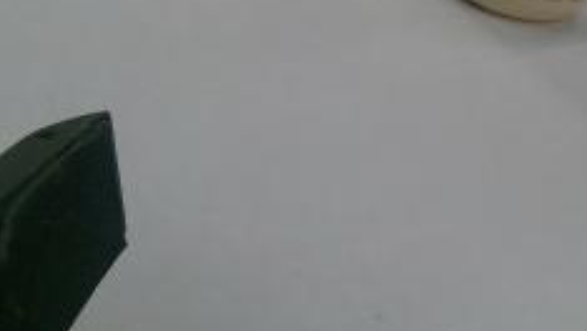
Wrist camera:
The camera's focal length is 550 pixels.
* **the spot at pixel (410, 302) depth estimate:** 17.5 cm
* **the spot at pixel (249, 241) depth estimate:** 18.6 cm
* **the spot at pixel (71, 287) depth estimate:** 8.0 cm
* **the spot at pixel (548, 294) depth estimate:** 18.2 cm
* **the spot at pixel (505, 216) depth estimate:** 20.8 cm
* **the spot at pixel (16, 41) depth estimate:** 25.9 cm
